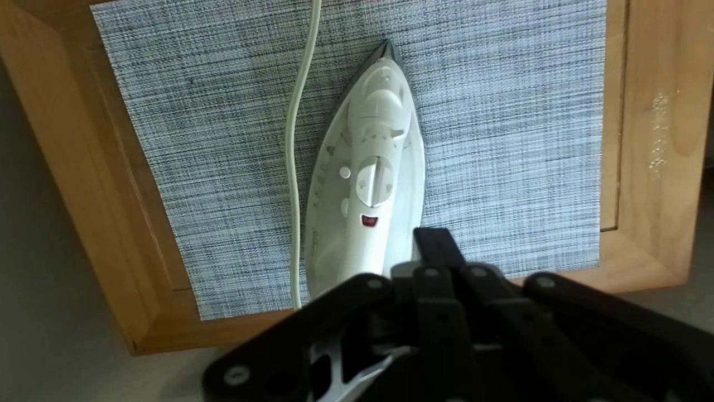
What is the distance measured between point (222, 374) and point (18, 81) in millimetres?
447

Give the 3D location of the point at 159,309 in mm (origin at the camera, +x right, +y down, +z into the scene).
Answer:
(-232, 122, 473)

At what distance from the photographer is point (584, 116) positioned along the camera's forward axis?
0.393 m

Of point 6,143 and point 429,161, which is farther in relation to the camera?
point 6,143

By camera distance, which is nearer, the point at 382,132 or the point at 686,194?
the point at 382,132

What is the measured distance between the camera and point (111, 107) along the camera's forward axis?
0.394 m

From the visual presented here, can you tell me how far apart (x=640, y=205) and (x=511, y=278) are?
150 millimetres

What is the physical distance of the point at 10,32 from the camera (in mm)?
371

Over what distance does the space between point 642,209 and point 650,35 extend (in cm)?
17.0

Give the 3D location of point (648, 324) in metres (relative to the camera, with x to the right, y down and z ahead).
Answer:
(0.072, 0.030, 0.102)

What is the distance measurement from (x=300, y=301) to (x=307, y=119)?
205 mm

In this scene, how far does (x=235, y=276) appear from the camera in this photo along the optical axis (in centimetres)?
45.7

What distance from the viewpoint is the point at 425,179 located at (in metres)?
0.417

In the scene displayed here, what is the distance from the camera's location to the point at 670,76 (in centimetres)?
38.0

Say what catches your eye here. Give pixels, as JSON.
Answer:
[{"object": "probable button", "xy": [345, 172]}]

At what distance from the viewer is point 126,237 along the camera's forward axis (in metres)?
0.442

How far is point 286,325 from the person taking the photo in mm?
102

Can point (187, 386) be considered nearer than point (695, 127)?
No
